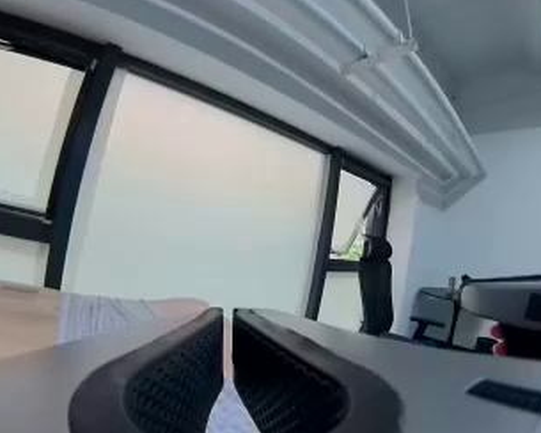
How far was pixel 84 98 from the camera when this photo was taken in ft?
3.008

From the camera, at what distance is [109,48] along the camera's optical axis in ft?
3.101

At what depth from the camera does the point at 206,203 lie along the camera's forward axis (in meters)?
1.482

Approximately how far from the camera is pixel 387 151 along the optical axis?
2134mm

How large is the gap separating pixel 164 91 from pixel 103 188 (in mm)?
610

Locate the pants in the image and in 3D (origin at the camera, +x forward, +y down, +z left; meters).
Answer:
(100, 314), at (0.693, 0.313, 0.497)

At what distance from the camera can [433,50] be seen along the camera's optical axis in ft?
8.714

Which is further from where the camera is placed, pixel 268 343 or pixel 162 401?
pixel 268 343

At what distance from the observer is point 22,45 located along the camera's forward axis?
0.709m

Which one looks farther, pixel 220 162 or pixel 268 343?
pixel 220 162

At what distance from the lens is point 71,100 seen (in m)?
0.959

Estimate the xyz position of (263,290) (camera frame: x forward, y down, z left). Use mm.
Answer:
(1802, 496, 41)

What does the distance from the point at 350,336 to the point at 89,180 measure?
130.9 cm

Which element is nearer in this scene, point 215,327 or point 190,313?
point 215,327

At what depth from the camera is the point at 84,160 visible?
0.945 meters

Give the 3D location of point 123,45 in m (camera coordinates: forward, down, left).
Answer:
(0.958, -0.788, 0.665)

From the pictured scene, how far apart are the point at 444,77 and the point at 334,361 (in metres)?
4.231

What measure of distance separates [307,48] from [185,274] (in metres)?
1.377
